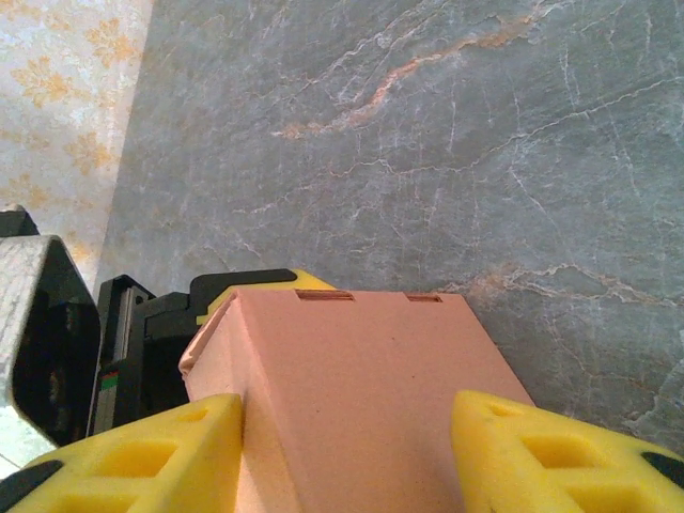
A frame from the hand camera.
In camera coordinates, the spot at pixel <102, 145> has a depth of 562 mm.
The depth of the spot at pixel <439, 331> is 132 mm.
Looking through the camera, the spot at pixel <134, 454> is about 72 mm away.
